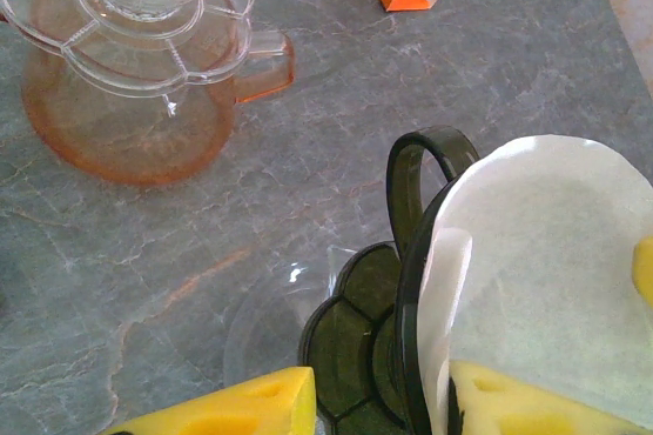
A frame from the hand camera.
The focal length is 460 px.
Operator: If the image were rotated by 180 degrees, would the white coffee filter at 552,262 lie to the left or right of the tilted dark green dripper at 352,368?
a. left
b. right
Robot: a
Operator: Scanning upward from the bottom edge of the image, which of the tilted dark green dripper at 352,368 or the white coffee filter at 552,262 do you hit first?
a. the tilted dark green dripper
b. the white coffee filter
Robot: a
